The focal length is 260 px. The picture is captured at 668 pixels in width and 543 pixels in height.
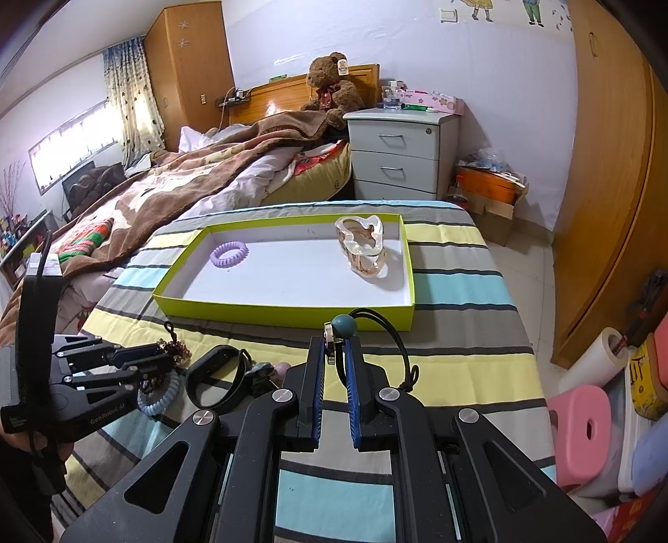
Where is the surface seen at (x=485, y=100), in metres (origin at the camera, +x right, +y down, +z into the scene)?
(0.740, -0.873, 0.846)

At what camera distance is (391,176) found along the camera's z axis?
3.203ft

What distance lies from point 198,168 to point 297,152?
54.6cm

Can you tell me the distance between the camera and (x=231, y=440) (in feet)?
0.207

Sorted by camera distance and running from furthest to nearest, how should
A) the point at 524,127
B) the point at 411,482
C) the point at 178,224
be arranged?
the point at 524,127 → the point at 178,224 → the point at 411,482

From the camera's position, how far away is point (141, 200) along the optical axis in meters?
0.800

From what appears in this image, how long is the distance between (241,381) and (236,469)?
142 mm

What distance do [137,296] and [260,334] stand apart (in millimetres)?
226

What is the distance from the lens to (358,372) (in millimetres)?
92

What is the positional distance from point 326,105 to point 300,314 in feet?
3.918

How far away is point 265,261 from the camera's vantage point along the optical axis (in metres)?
0.310

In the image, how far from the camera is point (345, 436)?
155 millimetres

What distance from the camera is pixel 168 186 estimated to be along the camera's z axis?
0.905 m

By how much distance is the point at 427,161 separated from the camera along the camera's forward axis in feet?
2.768

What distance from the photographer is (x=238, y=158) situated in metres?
0.938

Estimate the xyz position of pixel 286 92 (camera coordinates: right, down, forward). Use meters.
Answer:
(-0.315, -1.301, 1.408)

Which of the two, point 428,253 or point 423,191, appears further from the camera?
point 423,191

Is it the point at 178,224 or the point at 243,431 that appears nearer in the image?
the point at 243,431

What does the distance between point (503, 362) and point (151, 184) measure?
1654 millimetres

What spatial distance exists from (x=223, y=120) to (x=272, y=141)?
147.1cm

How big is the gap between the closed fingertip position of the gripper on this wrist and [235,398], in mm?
103

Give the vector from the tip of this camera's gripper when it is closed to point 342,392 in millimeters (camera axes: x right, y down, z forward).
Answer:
(7, 48, 51)

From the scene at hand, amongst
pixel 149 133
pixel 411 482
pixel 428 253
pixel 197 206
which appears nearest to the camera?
pixel 411 482

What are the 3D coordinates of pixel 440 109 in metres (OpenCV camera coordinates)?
(0.483, -0.765, 0.890)

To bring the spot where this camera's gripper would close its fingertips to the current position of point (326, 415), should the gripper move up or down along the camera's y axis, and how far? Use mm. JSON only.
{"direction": "down", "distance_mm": 61}

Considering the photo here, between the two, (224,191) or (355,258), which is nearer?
(355,258)

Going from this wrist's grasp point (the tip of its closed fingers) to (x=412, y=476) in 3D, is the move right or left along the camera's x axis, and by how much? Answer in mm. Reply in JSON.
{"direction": "right", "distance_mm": 18}
